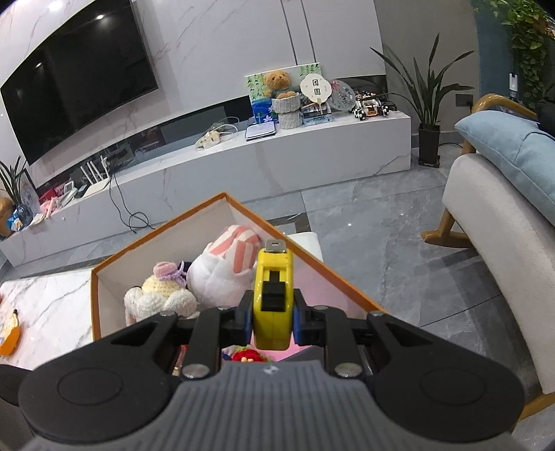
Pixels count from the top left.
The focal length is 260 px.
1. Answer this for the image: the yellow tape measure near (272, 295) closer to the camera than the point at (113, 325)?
Yes
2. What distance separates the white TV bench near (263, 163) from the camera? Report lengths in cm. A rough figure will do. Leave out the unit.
122
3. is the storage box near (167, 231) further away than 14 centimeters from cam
Yes
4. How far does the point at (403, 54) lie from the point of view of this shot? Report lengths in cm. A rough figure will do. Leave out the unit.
106
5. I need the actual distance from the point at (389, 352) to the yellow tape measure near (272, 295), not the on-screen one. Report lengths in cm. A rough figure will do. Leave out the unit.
6
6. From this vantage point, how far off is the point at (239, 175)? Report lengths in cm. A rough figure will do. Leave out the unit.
125
